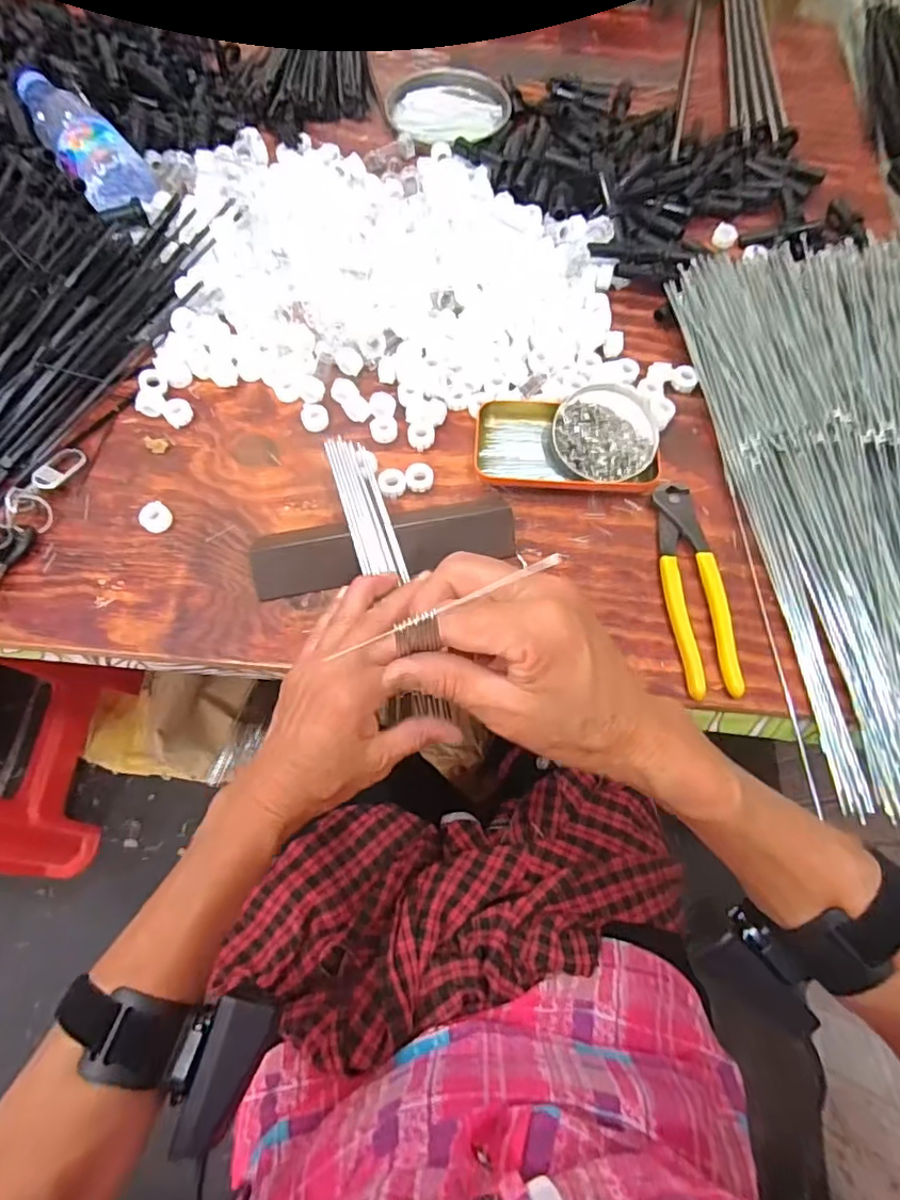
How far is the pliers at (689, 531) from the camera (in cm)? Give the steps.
Edges: (680, 485), (730, 696)
Actual span across the line of sight ≈ 16.2 cm
Apparent span = sqrt((730 - 680)^2 + (696 - 485)^2) = 217 px
Focal length ≈ 600 px
Depth = focal length * actual span / apparent span = 600 * 16.2 / 217 = 44.8 cm
